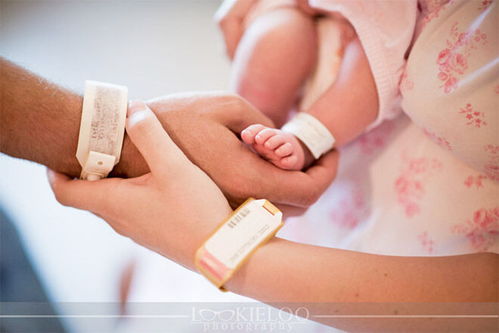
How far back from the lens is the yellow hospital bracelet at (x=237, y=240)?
Around 0.320 m.

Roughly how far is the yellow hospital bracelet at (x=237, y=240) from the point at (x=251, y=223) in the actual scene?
I get 0.015 m.

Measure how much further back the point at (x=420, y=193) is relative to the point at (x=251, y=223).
Looks like 0.076 m.

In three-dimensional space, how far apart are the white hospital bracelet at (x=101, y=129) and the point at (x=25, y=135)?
Roughly 0.052 m in a straight line.

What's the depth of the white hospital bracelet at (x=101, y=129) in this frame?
I'd say 0.347 m.

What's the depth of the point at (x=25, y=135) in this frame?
0.349 m from the camera.

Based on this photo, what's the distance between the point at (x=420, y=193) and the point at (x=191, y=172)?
Close to 0.183 m.

